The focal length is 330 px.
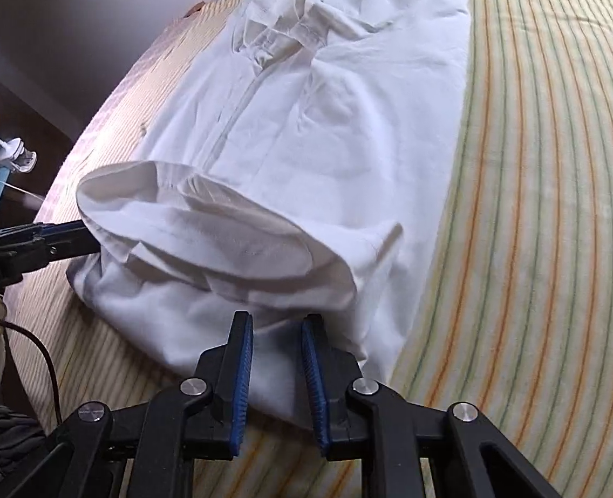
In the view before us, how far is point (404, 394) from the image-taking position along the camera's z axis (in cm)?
10.7

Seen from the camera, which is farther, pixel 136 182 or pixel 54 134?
pixel 54 134

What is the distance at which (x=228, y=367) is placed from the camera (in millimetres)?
84

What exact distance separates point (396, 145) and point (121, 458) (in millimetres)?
155

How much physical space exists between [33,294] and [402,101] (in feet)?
1.214

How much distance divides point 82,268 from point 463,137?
0.235 metres

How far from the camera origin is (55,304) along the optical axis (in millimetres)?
224

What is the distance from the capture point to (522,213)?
114 mm

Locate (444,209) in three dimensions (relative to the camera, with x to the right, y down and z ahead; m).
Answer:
(0.057, -0.016, 0.128)

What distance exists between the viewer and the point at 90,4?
52.4cm

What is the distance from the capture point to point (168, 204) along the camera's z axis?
6.45 inches

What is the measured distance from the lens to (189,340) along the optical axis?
0.429ft

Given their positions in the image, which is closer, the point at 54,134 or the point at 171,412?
the point at 171,412

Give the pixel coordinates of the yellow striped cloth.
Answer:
[539,233]

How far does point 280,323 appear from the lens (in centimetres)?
12.2

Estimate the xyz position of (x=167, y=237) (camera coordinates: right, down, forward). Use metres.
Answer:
(-0.066, -0.005, 0.147)

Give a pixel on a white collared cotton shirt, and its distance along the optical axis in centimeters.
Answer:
(339, 125), 16.5 centimeters

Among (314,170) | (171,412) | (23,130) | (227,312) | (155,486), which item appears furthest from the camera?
(23,130)

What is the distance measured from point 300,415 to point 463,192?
4.30 inches
